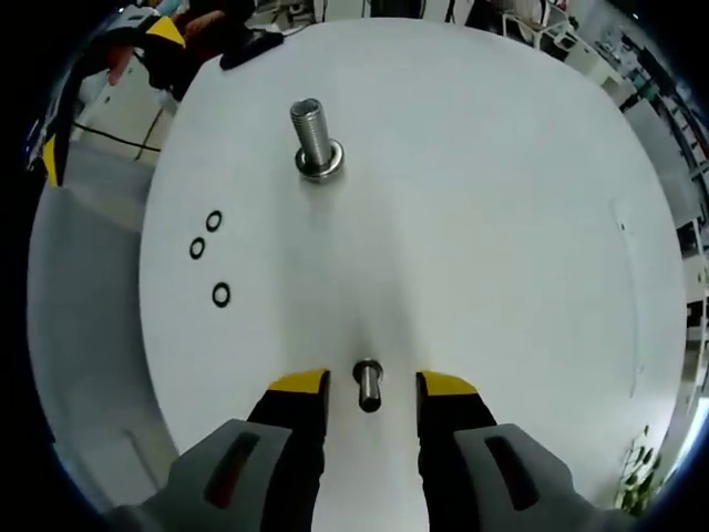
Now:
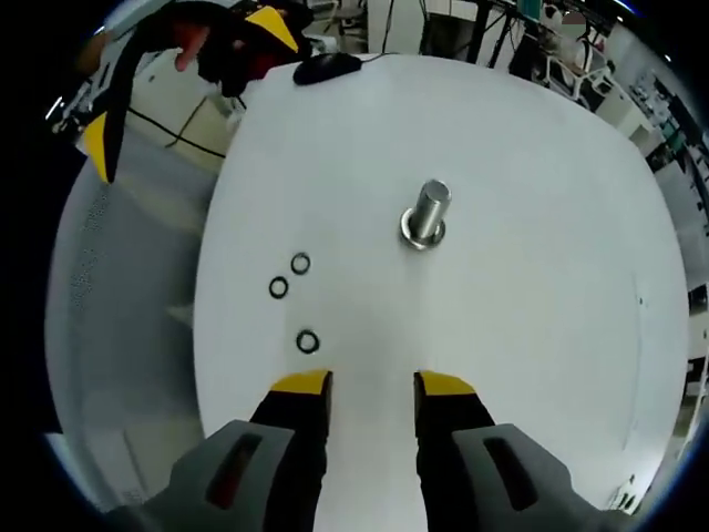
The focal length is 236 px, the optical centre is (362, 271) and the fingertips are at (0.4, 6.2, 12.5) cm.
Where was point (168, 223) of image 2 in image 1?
[125, 225]
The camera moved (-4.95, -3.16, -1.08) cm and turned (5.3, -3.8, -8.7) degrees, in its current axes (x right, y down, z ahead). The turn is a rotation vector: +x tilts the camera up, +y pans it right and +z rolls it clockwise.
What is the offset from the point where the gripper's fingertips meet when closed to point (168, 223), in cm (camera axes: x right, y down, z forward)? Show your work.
Same point in image 1: (125, 225)
Lens distortion: too large to triangulate
Depth by eye: about 17.7 cm
Right of the camera: about -19.8 cm
Down from the camera: about -4.9 cm
Offset = (right, down, depth) - fingertips = (-19.8, -4.9, 17.7) - (0.4, 6.2, 12.5) = (-20.2, -11.1, 5.2) cm
Between the fingers? no
